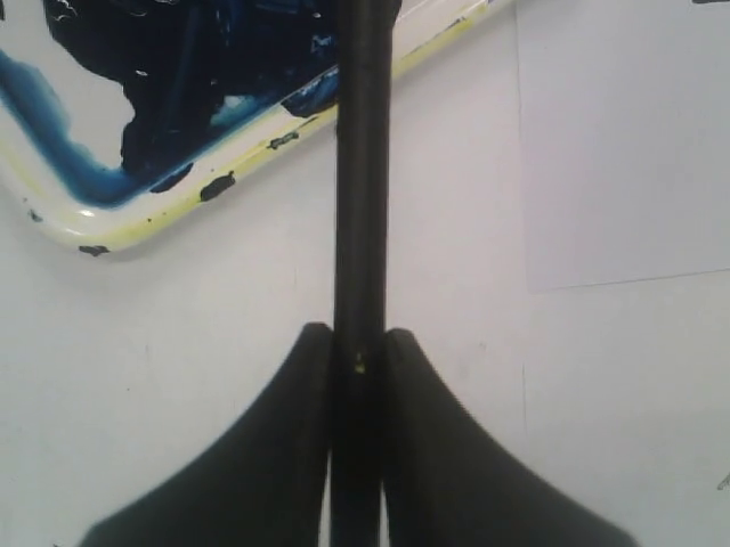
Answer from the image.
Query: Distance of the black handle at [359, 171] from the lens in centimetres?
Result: 10.3 centimetres
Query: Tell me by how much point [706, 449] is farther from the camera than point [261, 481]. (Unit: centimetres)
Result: 19.5 centimetres
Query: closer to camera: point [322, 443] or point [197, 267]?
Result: point [322, 443]
